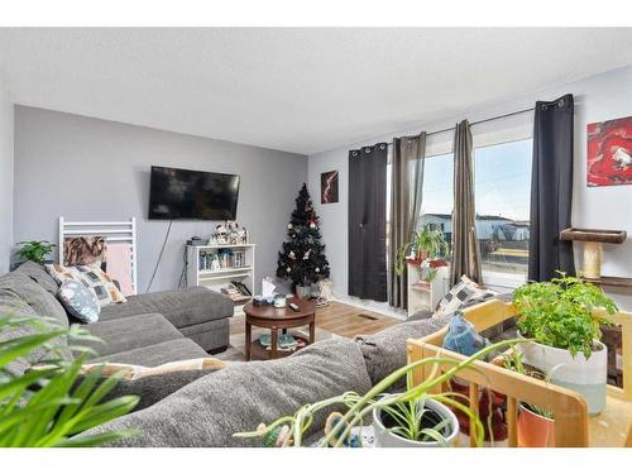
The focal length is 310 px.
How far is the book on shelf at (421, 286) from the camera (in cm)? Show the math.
Opposite edges: (412, 285), (430, 286)
Actual size ≈ 20.7 cm
Apparent size = √((430 - 412)² + (286 - 285)²) = 18 px
Distance = focal length × actual size / apparent size = 310 × 20.7 / 18 = 356.5 cm
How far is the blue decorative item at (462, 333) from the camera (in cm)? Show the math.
Opposite edges: (455, 312), (486, 346)
Actual size ≈ 12.9 cm
Apparent size = √((486 - 455)² + (346 - 312)²) = 46 px
Distance = focal length × actual size / apparent size = 310 × 12.9 / 46 = 86.9 cm
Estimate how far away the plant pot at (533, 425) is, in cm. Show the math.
Opposite edges: (526, 404), (526, 447)
Actual size ≈ 8.7 cm
Apparent size = 447 - 404 = 43 px
Distance = focal length × actual size / apparent size = 310 × 8.7 / 43 = 62.7 cm
